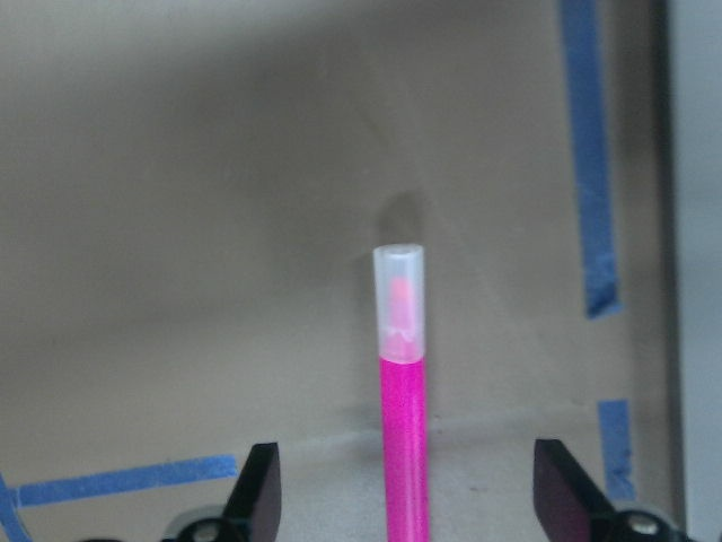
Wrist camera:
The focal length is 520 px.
| tip-to-pink pen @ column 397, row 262 offset (cm; use signs: + is right and down and forward) | [-0.2, -6.0, +0.9] |
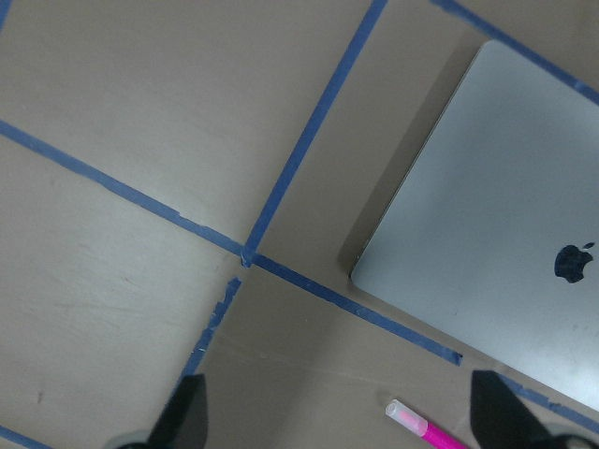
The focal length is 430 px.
| tip-to-pink pen offset (cm; use signs: + is right and down and forward) | [+6.8, +12.6, +20.3] |
